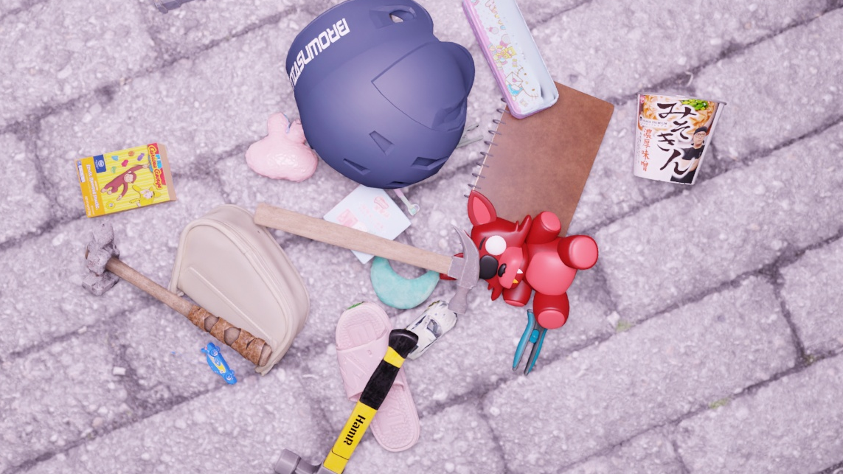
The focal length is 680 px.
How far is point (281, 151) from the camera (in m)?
1.002
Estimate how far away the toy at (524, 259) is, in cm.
99.9
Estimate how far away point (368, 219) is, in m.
0.975
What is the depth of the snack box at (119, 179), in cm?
103.1
